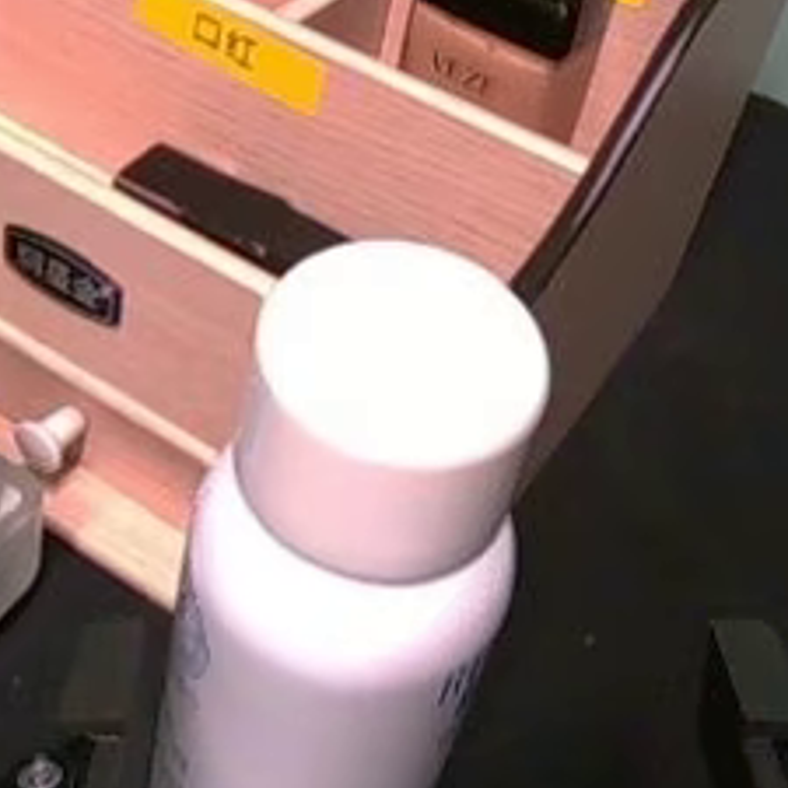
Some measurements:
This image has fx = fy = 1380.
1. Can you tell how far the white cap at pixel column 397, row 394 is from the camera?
Maybe 0.154 m.
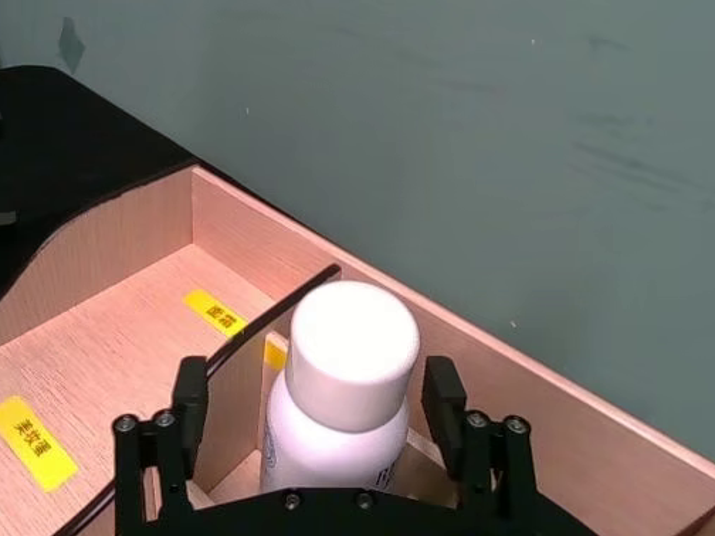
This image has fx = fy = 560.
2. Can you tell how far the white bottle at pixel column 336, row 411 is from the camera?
Maybe 0.147 m.
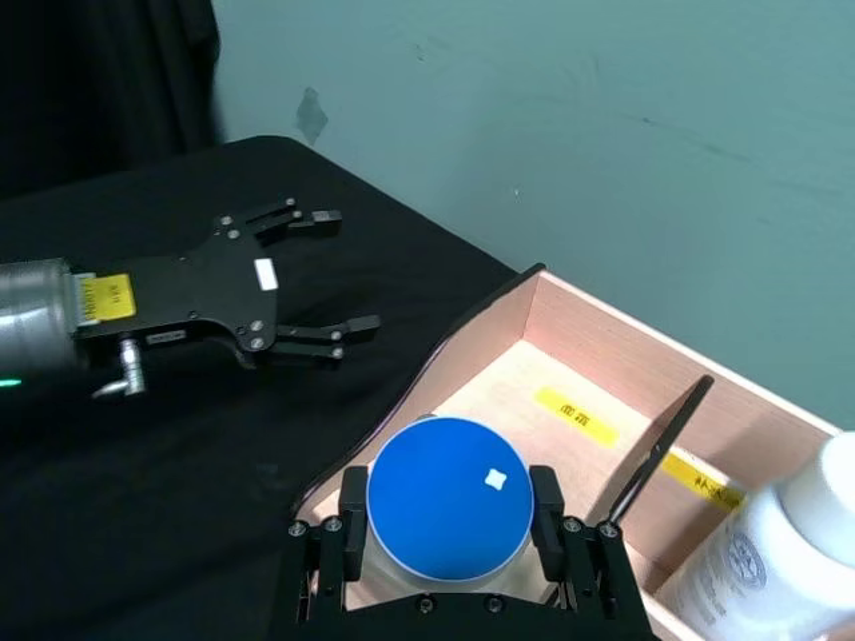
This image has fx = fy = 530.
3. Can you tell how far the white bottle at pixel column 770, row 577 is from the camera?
Maybe 0.172 m.
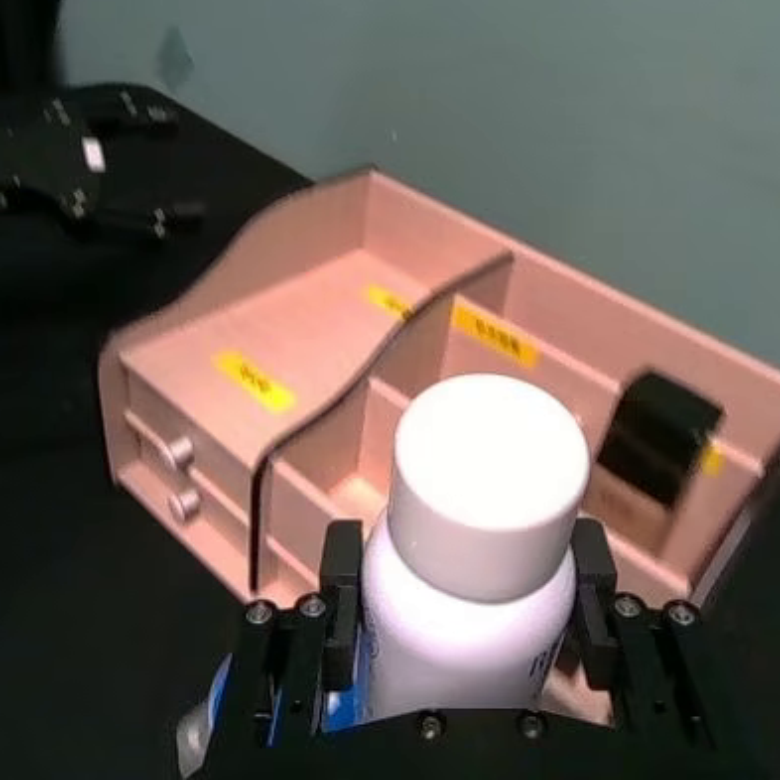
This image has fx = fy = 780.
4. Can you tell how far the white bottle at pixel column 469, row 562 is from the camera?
Maybe 0.125 m.
